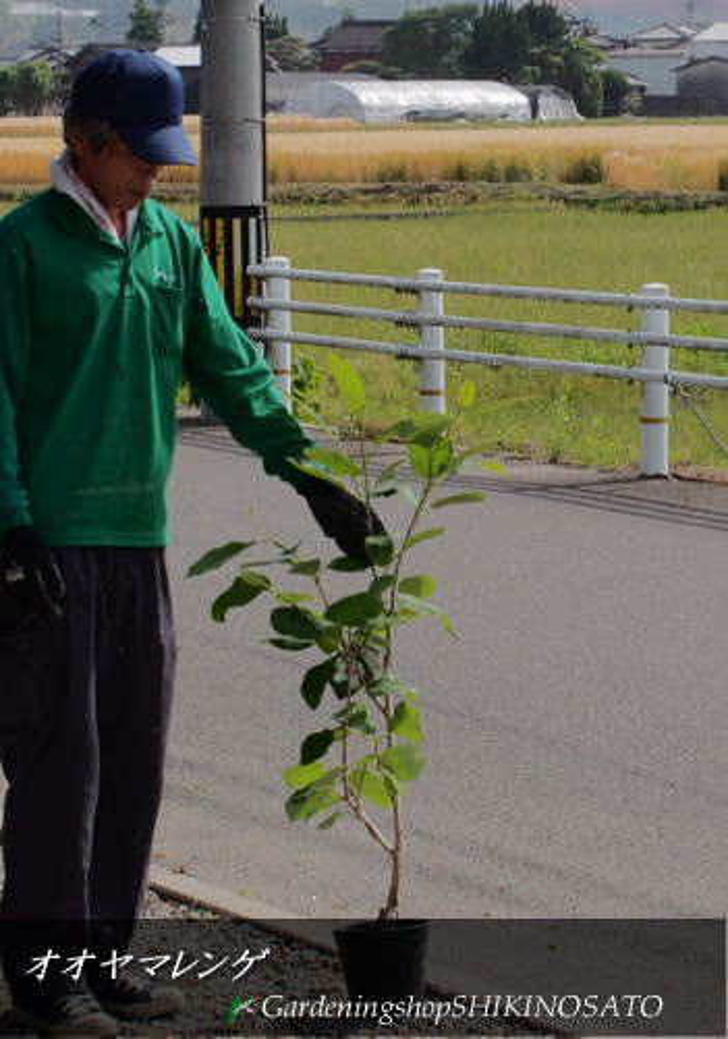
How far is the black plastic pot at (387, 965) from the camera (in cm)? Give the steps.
Endpoints: (334, 939), (428, 939)
Real size ~ 17.8 cm
Size in the image = 428 - 334 = 94 px
Focal length ~ 2680 px
Depth = focal length * real size / size in the image = 2680 * 17.8 / 94 = 507.5 cm
